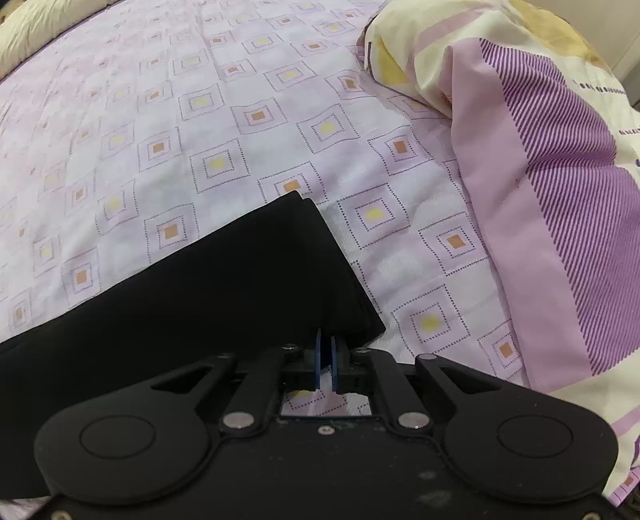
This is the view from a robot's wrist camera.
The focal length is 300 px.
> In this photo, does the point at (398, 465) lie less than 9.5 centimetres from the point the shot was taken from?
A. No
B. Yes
B. Yes
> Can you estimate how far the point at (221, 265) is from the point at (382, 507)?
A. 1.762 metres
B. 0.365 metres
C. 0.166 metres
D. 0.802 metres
C. 0.166 metres
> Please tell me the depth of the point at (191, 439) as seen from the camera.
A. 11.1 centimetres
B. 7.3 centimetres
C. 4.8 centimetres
C. 4.8 centimetres
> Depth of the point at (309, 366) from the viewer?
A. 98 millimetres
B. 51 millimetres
A. 98 millimetres
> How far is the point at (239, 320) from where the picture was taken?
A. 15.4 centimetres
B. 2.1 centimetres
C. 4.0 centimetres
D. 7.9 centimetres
A. 15.4 centimetres
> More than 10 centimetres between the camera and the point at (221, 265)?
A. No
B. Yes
B. Yes
